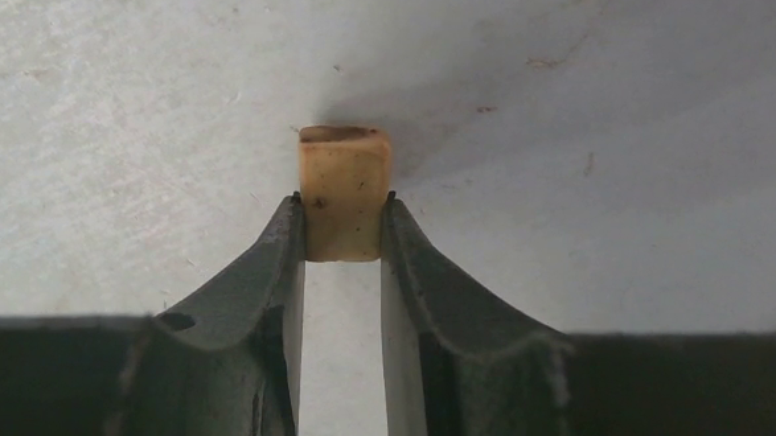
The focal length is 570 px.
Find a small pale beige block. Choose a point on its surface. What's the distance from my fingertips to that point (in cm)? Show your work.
Where the fingertips would meet: at (344, 209), depth: about 14.9 cm
Small pale beige block: at (344, 151), depth: about 13.5 cm
Ahead = object depth - fingertip depth = 13.5 - 14.9 = -1.4 cm
Right of the fingertips: about 0.0 cm
Down from the fingertips: about -1.5 cm
Distance = sqrt(ahead^2 + right^2 + down^2) = sqrt((-1.4)^2 + 0.0^2 + (-1.5)^2) = 2.1 cm
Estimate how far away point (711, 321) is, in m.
0.20
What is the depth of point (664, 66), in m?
0.15
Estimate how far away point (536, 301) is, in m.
0.18
